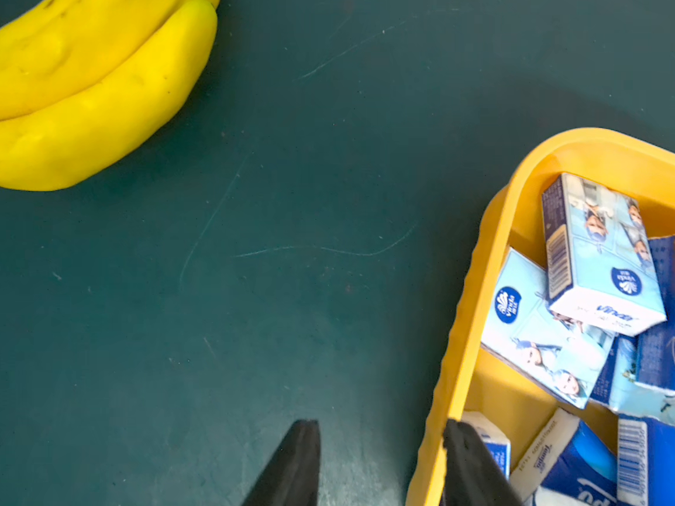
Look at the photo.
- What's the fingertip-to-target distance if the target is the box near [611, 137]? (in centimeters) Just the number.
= 18
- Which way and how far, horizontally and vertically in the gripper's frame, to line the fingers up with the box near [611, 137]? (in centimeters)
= 11 to the right / 4 up
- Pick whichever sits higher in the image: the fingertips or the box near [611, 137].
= the box near [611, 137]
